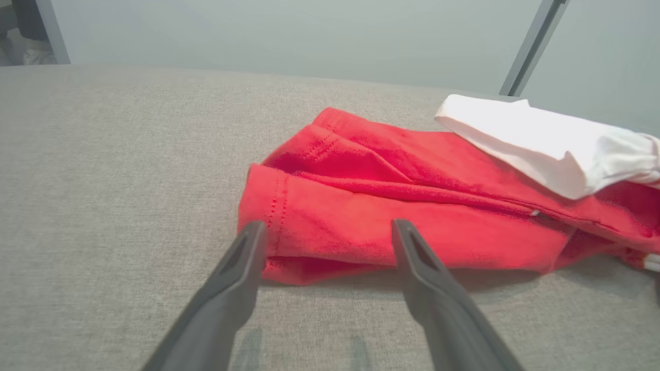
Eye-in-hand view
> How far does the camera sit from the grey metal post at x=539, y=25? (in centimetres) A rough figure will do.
about 68 cm
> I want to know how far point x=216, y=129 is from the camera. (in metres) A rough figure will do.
about 0.26 m
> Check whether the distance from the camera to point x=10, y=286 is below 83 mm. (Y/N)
N
